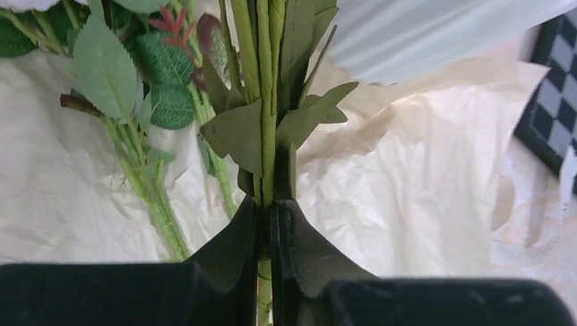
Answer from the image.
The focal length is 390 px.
Point (x=25, y=4) is at a depth of 7.3 in.
Point (x=526, y=228) lies at roughly 17.7 in from the camera.
Of point (x=88, y=41) and point (x=89, y=147), the camera is closer to point (x=88, y=41).
In this image, the depth of point (x=422, y=157) is roughly 13.3 in.
In the real scene, point (x=422, y=157) and point (x=89, y=147) are separated by 10.2 in, point to point.
The photo places point (x=235, y=219) at a depth of 4.5 in.
